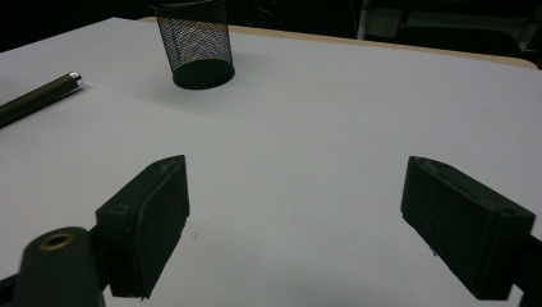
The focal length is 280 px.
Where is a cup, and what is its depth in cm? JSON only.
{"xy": [194, 44], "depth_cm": 31.2}
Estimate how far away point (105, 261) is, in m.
0.063
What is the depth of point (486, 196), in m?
0.068
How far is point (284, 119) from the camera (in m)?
0.292
